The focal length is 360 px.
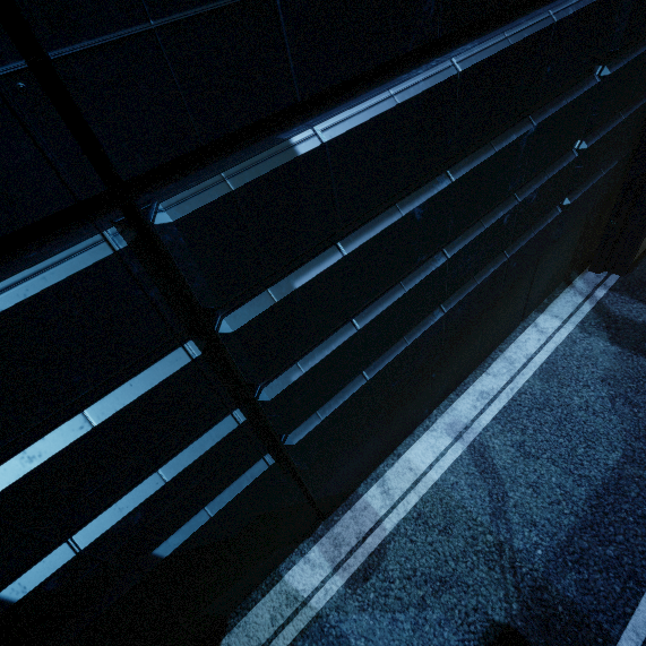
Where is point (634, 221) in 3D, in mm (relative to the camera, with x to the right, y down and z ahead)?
(6802, -2222, 7929)

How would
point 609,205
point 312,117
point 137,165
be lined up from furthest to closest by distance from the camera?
1. point 609,205
2. point 312,117
3. point 137,165

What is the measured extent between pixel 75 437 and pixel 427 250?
139 inches

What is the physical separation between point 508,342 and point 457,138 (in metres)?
5.90

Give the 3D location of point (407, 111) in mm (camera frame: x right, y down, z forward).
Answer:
(667, -1658, 2849)

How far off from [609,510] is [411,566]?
10.4 feet

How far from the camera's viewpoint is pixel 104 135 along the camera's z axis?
1.88 meters

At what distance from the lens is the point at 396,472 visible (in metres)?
6.59

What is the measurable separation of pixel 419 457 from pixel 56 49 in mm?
6952

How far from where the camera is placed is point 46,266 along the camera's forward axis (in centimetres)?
185

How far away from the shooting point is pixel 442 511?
599 cm

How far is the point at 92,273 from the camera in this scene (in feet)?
6.37

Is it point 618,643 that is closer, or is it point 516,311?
point 618,643

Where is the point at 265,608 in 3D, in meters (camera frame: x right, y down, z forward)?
(-0.89, 4.39, 5.55)

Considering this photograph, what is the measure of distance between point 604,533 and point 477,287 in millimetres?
4127

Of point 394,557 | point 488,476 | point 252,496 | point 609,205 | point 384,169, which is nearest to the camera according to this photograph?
point 384,169

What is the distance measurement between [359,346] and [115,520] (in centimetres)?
267

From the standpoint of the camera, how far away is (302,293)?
303 centimetres

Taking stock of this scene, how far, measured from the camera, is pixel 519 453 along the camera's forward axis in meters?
6.40

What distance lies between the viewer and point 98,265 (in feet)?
6.38

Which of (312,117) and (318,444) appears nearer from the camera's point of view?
(312,117)

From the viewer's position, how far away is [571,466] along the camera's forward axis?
20.0 feet

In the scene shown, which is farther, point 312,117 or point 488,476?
point 488,476
